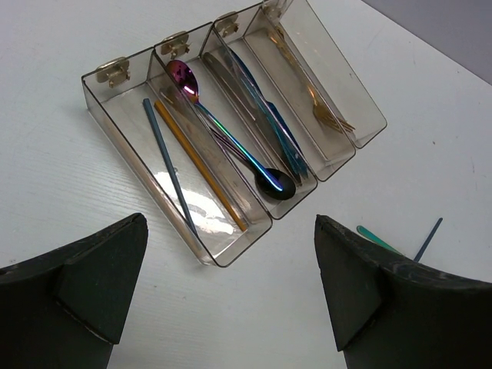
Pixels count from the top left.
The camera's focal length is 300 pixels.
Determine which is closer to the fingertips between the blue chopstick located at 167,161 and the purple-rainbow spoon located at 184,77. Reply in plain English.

The blue chopstick — that one's closer.

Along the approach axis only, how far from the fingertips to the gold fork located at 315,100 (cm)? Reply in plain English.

Roughly 31.3 cm ahead of the tips.

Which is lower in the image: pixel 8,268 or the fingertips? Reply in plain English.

In the image, pixel 8,268 appears lower than the fingertips.

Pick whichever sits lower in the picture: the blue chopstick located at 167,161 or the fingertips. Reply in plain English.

In the picture, the fingertips appear lower than the blue chopstick located at 167,161.

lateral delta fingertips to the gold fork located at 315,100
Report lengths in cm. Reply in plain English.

11.8 cm to the right to line up with the gold fork located at 315,100.

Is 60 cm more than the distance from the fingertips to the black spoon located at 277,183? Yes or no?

Yes

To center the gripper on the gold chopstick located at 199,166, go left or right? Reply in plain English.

Left, as far as I can tell.

